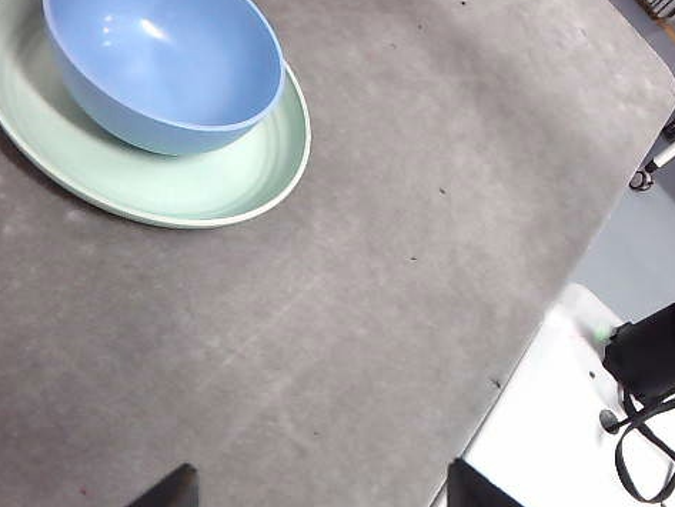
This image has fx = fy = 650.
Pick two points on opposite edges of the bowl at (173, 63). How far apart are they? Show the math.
Real span ≈ 13.0 cm
Edge pixels: (59, 68), (283, 68)
Span in pixels = 283 - 59 = 224 px
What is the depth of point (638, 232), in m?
2.077
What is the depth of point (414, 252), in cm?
47.1
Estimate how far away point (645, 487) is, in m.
0.476
